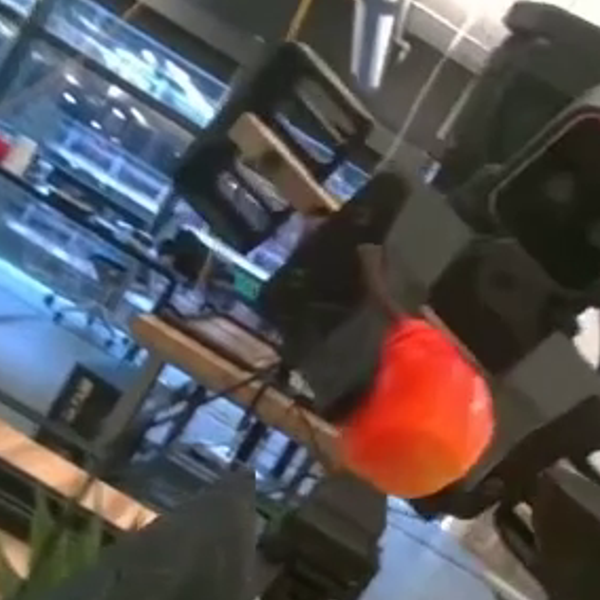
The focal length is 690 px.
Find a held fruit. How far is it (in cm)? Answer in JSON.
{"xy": [408, 406], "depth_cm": 12.0}
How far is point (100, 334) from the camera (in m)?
4.00
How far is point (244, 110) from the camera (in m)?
0.20
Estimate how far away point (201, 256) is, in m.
3.49
